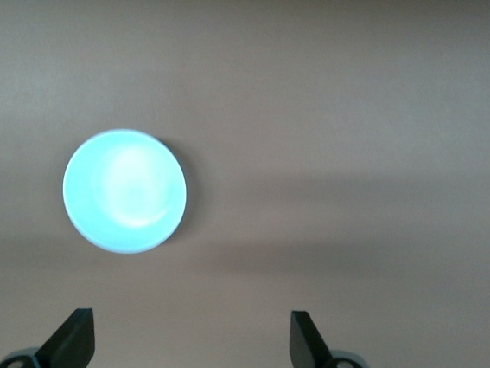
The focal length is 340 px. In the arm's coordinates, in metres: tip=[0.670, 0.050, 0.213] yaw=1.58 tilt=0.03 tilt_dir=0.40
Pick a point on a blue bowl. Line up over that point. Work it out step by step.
Blue bowl: at (124, 179)
Going straight down, the gripper lands at: (203, 221)
Gap right in the image: about -0.085 m
Gap up in the image: about 0.049 m
Image right, in the arm's axes = (cos(yaw), sin(yaw)) = (cos(1.58), sin(1.58)) = (-0.009, 1.000)
Image up, in the arm's axes = (-sin(yaw), cos(yaw)) = (-1.000, -0.009)
Move = gap right * image right + gap up * image up = -0.085 * (-0.009, 1.000) + 0.049 * (-1.000, -0.009) = (-0.048, -0.085) m
New position = tip + move = (0.670, 0.050) + (-0.048, -0.085) = (0.622, -0.035) m
Length of the move = sqrt((-0.048)^2 + (-0.085)^2) = 0.098 m
Lined up already (within 0.02 m)? 0.098 >= 0.02, so no
